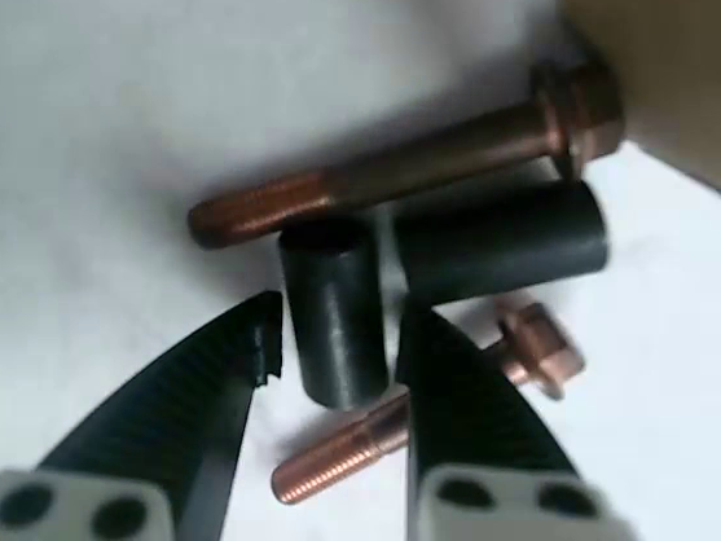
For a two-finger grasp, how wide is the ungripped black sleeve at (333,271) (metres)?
It measures about 0.017 m.
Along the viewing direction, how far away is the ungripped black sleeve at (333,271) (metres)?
I'd estimate 0.103 m.
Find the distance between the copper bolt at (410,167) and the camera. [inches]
The camera is 4.0 in from the copper bolt at (410,167).
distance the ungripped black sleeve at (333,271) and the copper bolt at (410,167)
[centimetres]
approx 2.3 cm
